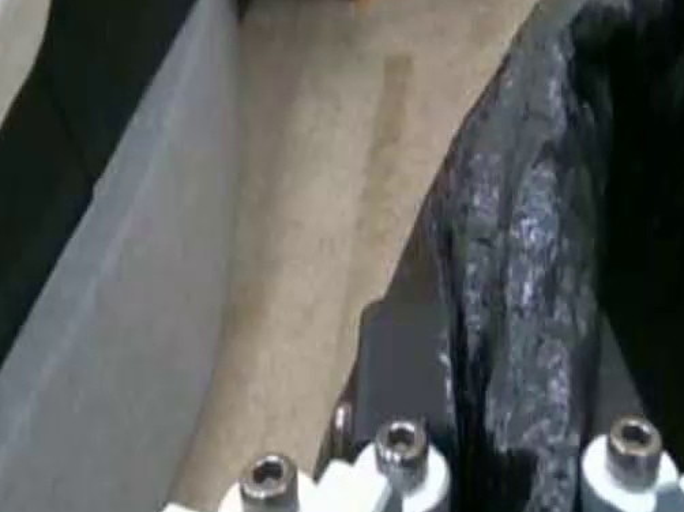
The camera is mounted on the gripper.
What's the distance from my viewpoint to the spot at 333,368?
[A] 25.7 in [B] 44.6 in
[A] 25.7 in
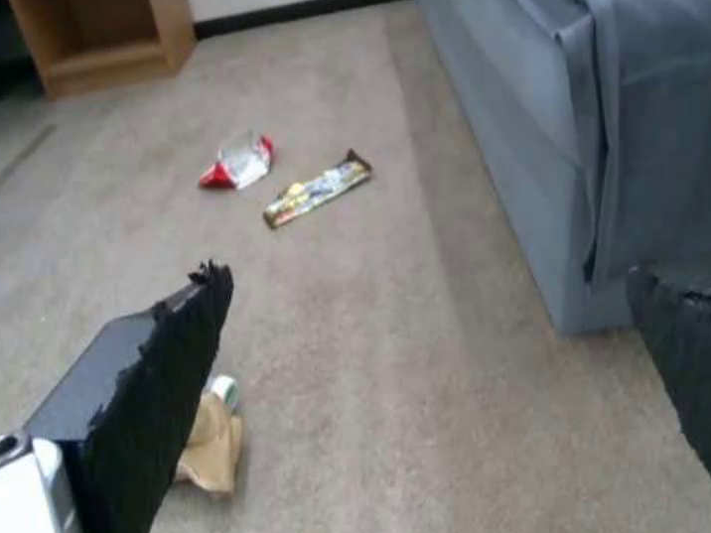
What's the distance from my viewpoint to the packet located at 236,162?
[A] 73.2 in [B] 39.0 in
[B] 39.0 in
